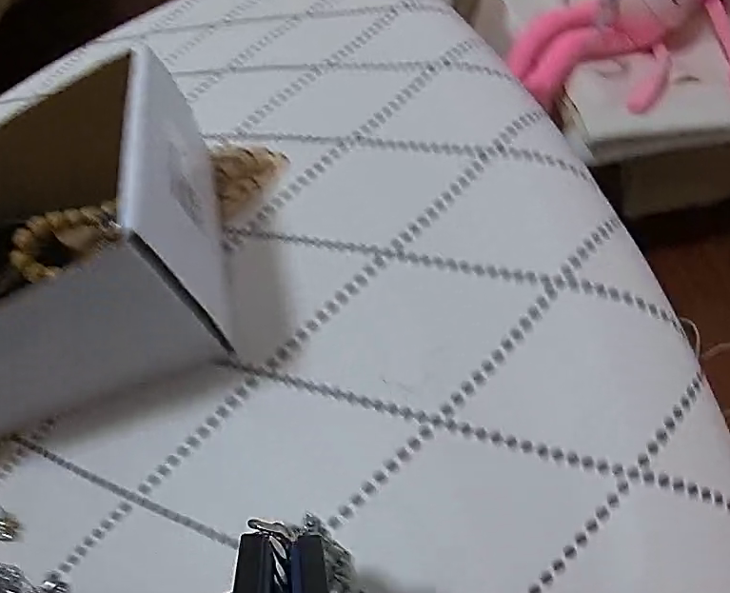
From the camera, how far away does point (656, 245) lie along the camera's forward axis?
2.264 feet

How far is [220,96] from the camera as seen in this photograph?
303 millimetres

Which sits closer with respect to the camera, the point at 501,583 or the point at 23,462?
the point at 501,583

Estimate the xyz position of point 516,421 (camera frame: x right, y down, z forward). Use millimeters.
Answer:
(46, 36, 170)

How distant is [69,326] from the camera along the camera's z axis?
0.556ft

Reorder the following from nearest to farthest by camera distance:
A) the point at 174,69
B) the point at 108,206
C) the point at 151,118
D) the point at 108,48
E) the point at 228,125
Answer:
the point at 151,118 → the point at 108,206 → the point at 228,125 → the point at 174,69 → the point at 108,48

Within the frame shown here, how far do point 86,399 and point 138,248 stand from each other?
8.5 cm

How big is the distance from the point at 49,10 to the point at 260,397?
2.261 meters

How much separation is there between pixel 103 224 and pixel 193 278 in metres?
0.102

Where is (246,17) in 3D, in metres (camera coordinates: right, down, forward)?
(-0.071, -0.187, 0.352)

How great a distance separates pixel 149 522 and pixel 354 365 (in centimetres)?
8.8

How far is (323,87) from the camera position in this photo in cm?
28.4

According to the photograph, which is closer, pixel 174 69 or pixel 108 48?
pixel 174 69

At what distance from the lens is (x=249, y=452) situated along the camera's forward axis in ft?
0.604

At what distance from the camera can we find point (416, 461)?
17.1 cm

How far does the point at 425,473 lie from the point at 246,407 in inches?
2.59

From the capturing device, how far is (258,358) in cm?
20.3

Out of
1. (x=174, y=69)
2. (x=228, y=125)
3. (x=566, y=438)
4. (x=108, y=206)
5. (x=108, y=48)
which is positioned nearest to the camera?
(x=566, y=438)

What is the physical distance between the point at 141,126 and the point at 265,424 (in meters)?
0.108

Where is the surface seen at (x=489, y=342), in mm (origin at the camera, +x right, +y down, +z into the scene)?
(40, 14, 187)

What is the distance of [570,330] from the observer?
7.18 inches

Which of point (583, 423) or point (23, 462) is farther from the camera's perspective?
point (23, 462)

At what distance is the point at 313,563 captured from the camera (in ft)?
0.305
